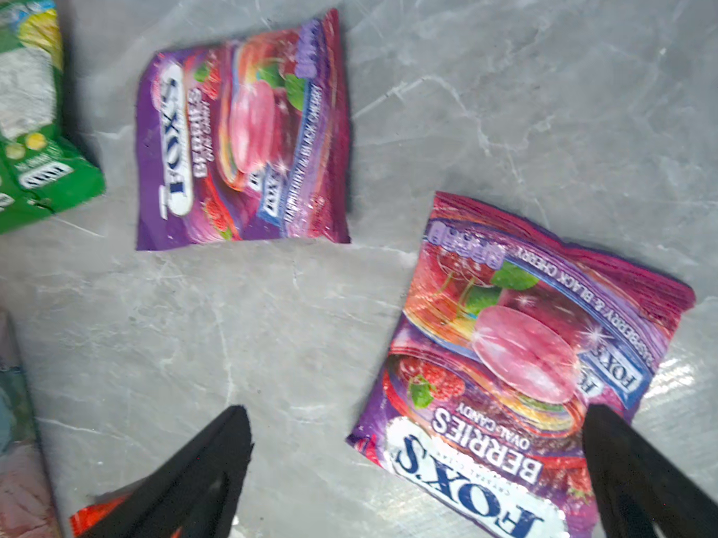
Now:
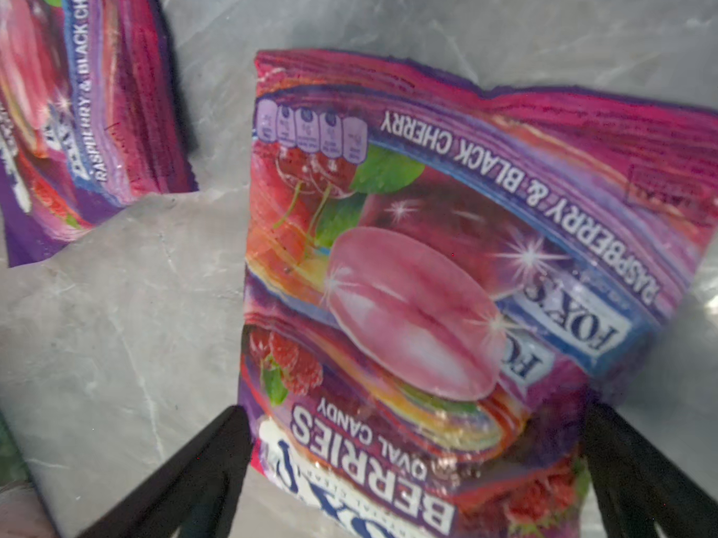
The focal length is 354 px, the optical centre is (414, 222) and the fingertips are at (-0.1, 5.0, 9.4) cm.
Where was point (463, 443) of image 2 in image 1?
[552, 426]
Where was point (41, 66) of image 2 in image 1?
[272, 139]
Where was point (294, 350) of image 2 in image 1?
[442, 373]
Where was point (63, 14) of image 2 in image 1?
[302, 116]
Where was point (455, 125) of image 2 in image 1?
[559, 263]
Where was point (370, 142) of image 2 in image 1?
[506, 260]
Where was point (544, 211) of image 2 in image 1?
[603, 314]
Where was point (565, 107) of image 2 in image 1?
[608, 262]
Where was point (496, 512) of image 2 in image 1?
[562, 474]
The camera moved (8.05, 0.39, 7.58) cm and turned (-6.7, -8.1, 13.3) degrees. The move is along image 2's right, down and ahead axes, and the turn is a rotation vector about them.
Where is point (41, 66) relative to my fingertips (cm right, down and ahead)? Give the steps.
Match in image 1: (272, 139)
Lens distortion: small
Corrected for the turn = (272, 139) rotated by (6.7, 8.1, -13.3) degrees = (304, 129)
Parallax in x = 304 − 41 = 263 px
Pixels from centre = 304 − 414 = -110 px
Depth = (focal length × move right − pixels from centre × move ahead) / parallax = (354 × 8.05 − (-110) × 7.58) / 263 = (2849.7 − (-833.8)) / 263 = 3683.5 / 263 = 14.0 cm
Right of the camera ≈ -14.8 cm
Down from the camera ≈ -5.8 cm
Offset = (right, down, depth) − fingertips = (-14.8, -5.8, 14.0) − (-0.1, 5.0, 9.4) = (-14.7, -10.8, 4.6) cm
Between the fingers? no
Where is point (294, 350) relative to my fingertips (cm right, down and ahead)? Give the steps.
Match in image 1: (442, 373)
Lens distortion: small
Corrected for the turn = (442, 373) rotated by (6.7, 8.1, -13.3) degrees = (520, 314)
Parallax in x = 520 − 294 = 226 px
Pixels from centre = 520 − 414 = 106 px
Depth = (focal length × move right − pixels from centre × move ahead) / parallax = (354 × 8.05 − 106 × 7.58) / 226 = (2849.7 − 803.48) / 226 = 2046.22 / 226 = 9.1 cm
Right of the camera ≈ -3.1 cm
Down from the camera ≈ 3.1 cm
Offset = (right, down, depth) − fingertips = (-3.1, 3.1, 9.1) − (-0.1, 5.0, 9.4) = (-3.0, -1.9, -0.3) cm
Between the fingers? no
